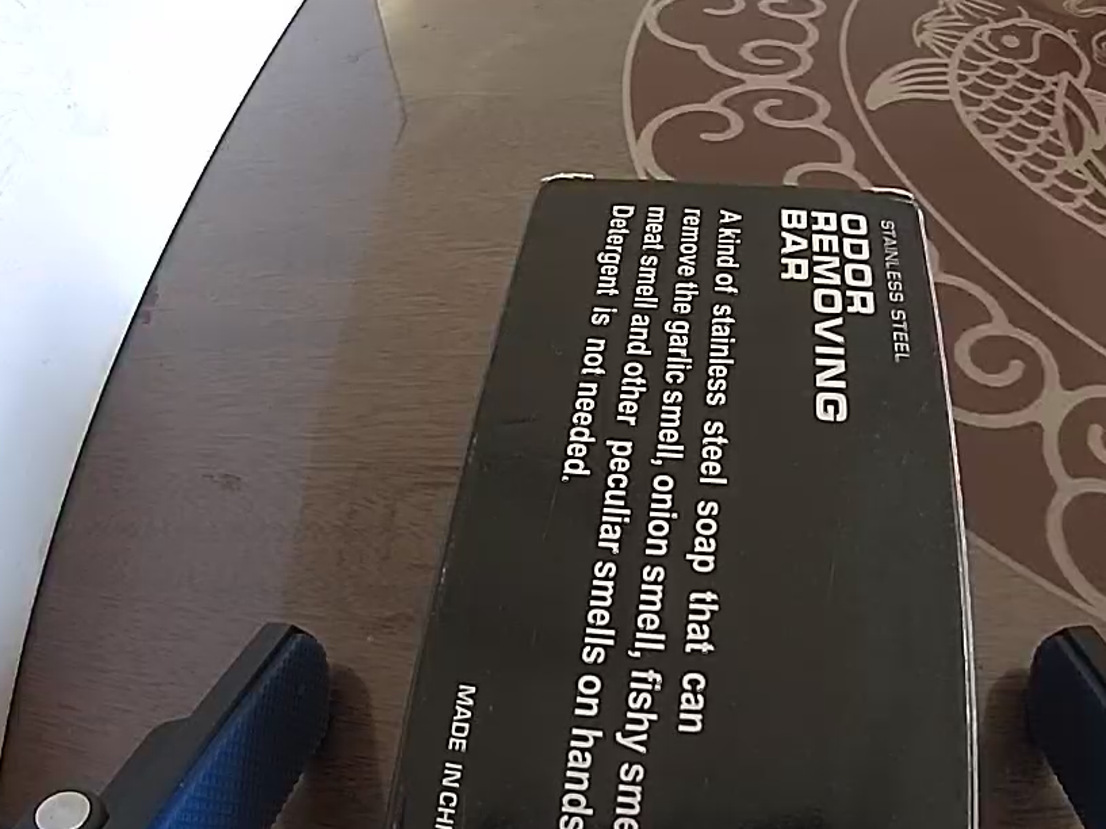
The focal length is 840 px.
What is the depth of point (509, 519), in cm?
8.9
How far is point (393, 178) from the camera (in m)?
0.18
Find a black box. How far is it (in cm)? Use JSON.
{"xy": [691, 695], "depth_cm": 7.8}
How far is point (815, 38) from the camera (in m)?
0.21
